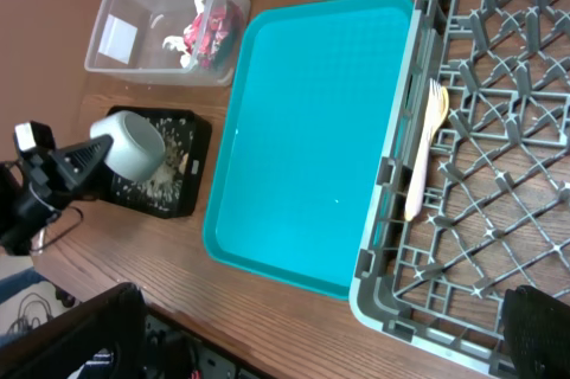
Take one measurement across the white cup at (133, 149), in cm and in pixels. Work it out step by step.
Actual size ≈ 10.6 cm
Opposite edges: (102, 118), (154, 170)
Size in the image = √((154 - 102)² + (170 - 118)²) = 74 px
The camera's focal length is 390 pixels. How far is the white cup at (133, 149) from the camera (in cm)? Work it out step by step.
Depth = focal length · actual size / size in the image = 390 · 10.6 / 74 = 55.9 cm
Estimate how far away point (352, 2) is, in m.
0.56
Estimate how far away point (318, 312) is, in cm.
50.2
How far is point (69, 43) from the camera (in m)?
0.90
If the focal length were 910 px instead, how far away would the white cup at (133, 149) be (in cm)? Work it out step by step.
Depth = focal length · actual size / size in the image = 910 · 10.6 / 74 = 130.4 cm
